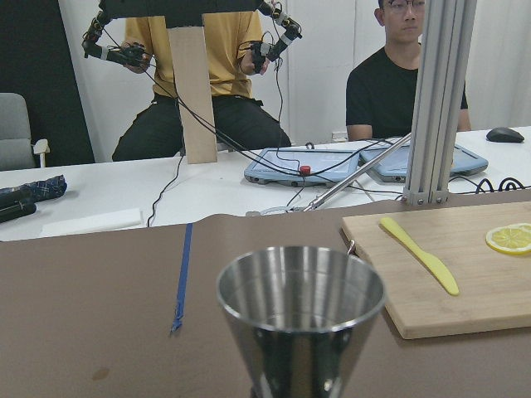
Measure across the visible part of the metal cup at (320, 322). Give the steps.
Real size ≈ 3.7 cm
Opposite edges: (228, 322), (372, 322)
Size in pixels = 372 − 228 = 144 px
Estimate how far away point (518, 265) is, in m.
0.458
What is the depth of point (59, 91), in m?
2.126
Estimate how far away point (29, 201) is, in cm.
93.6
